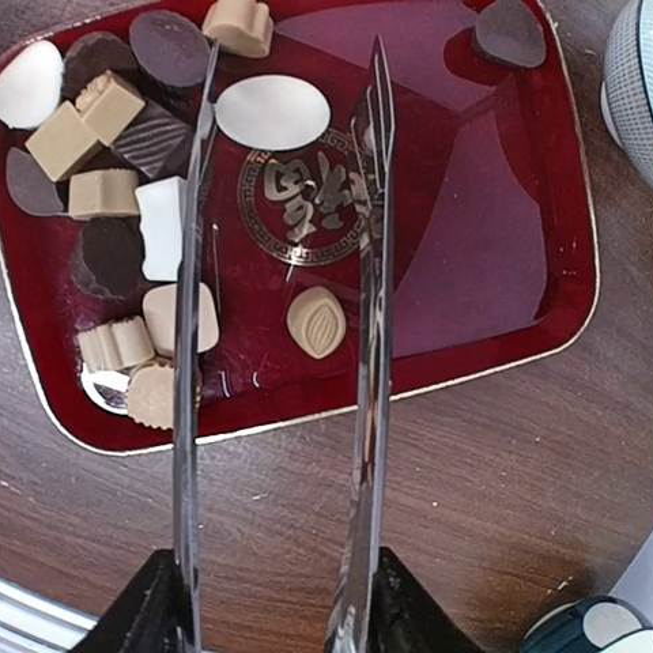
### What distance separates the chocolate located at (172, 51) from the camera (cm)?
14.1

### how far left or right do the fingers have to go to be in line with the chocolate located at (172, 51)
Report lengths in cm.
left by 3.5

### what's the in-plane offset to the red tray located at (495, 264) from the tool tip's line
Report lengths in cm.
right by 9.8 / up by 3.7

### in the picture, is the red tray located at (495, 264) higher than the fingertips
yes

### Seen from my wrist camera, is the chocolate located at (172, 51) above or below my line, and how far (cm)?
up by 11.8

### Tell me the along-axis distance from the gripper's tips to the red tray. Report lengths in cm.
11.5

